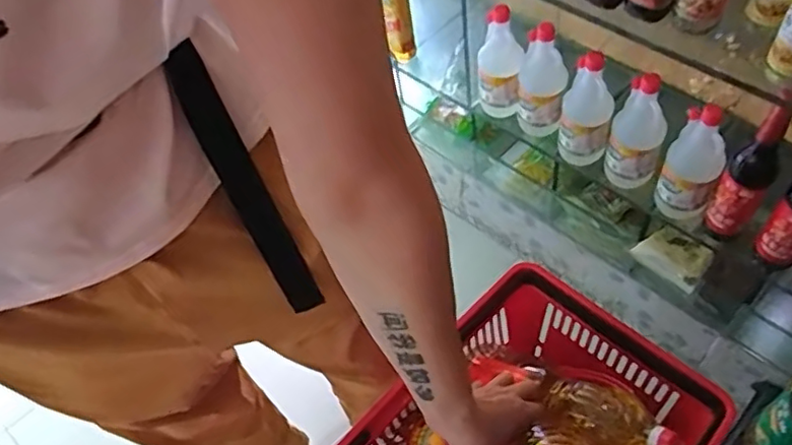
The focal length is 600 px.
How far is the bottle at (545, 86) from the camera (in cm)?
113.0
